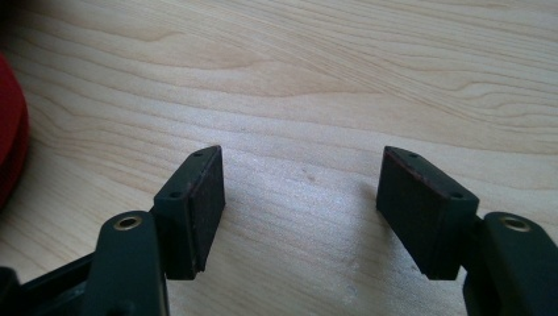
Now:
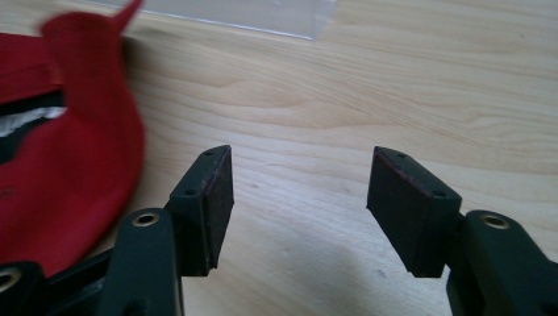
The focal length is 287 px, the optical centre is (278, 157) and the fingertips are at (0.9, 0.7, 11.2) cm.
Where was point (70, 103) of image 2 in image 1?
out of view
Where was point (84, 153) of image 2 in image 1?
out of view
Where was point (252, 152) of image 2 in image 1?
[187, 128]
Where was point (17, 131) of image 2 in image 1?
out of view
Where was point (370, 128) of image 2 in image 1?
[341, 97]
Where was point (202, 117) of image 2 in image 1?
[122, 81]
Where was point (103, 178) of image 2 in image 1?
out of view
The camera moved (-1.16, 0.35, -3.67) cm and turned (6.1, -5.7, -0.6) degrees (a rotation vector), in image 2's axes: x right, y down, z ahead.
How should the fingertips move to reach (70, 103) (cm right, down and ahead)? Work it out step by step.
Same point in image 1: out of view, so can't triangulate
Depth ≈ 17.3 cm
Right of the camera ≈ -12.7 cm
Down from the camera ≈ -3.3 cm
Offset = (right, down, depth) - fingertips = (-12.7, -3.3, 17.3) - (0.9, 0.7, 11.2) = (-13.6, -4.0, 6.1) cm
Between the fingers? no
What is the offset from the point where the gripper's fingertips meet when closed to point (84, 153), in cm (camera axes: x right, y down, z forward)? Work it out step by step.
Same point in image 1: out of view, so can't triangulate
Depth ≈ 16.1 cm
Right of the camera = (x - centre x) × depth / focal length = (84 - 278) × 16.1 / 287 = -10.9 cm
Down from the camera = (y - centre y) × depth / focal length = (153 - 157) × 16.1 / 287 = -0.2 cm
Offset = (right, down, depth) - fingertips = (-10.9, -0.2, 16.1) - (0.9, 0.7, 11.2) = (-11.8, -0.9, 4.9) cm
Between the fingers? no
